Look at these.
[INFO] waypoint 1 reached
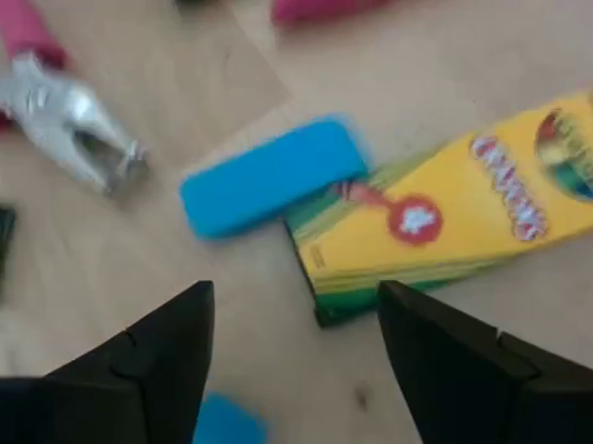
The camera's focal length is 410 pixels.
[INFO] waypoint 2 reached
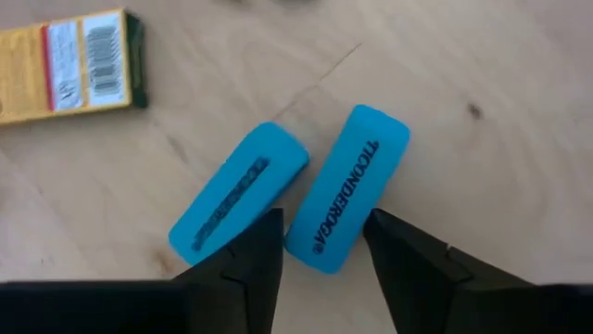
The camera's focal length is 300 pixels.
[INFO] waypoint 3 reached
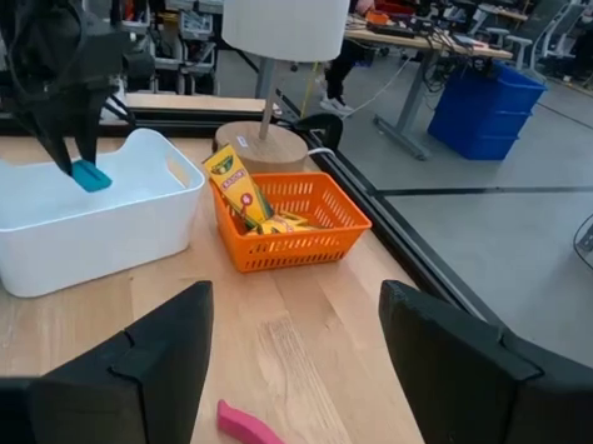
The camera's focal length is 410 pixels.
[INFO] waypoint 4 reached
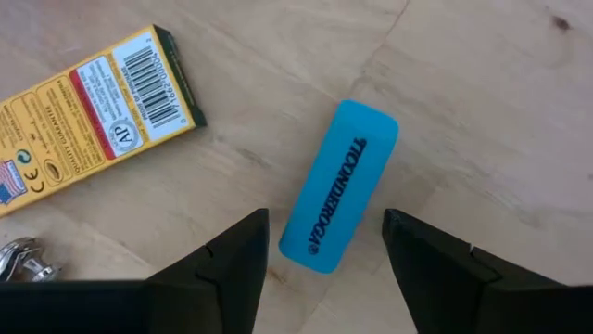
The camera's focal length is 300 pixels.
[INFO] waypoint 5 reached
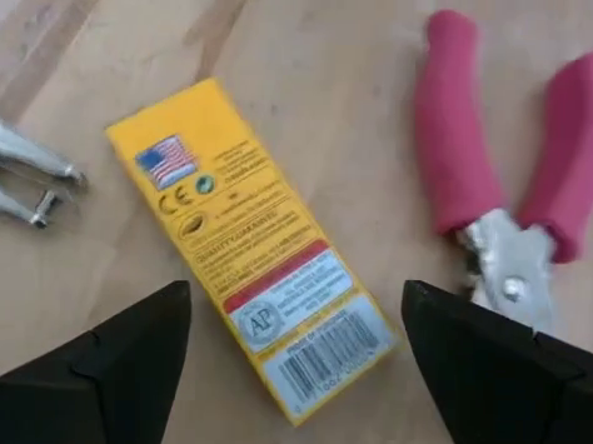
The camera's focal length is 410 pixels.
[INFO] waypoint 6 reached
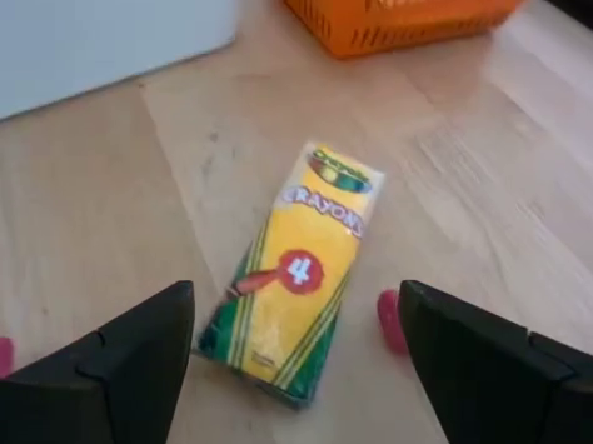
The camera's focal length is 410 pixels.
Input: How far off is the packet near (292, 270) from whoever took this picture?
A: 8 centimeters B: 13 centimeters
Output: B
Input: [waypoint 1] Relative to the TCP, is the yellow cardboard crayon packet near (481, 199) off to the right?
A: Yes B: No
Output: A
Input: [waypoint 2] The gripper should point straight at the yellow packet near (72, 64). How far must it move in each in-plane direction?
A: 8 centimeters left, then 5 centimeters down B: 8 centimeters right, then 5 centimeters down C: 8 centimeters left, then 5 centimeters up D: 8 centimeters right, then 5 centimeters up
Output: C
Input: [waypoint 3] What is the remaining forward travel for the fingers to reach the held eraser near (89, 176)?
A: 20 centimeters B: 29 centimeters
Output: B
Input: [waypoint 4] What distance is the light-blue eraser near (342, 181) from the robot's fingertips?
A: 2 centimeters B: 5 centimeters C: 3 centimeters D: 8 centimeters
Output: A
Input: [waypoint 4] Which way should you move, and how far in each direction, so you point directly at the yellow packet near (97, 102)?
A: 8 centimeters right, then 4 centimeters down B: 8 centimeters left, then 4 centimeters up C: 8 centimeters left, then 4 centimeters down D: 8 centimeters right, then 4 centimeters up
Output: B
